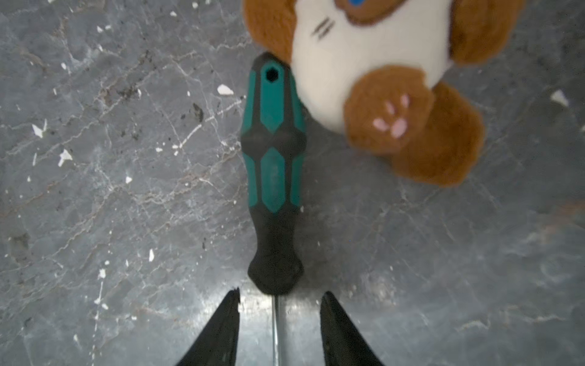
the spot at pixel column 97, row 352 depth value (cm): 13.4
